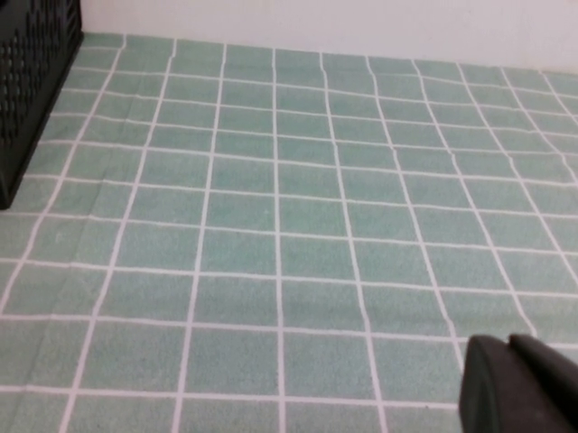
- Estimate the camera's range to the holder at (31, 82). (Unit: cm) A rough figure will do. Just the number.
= 37
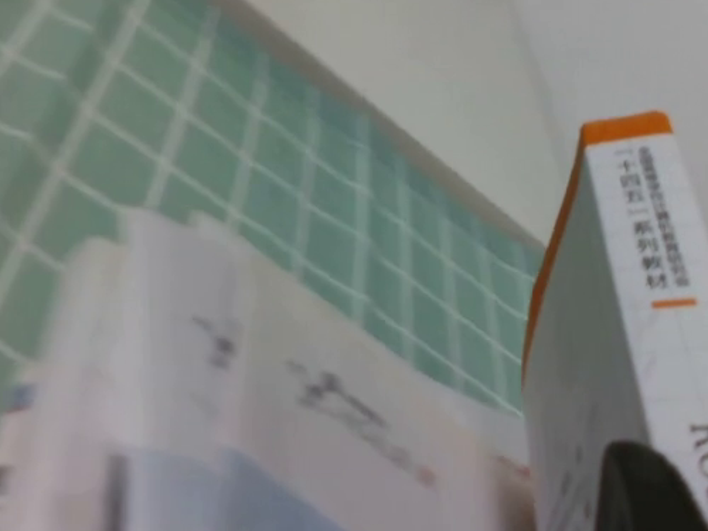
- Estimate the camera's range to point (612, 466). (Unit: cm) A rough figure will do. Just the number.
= 10
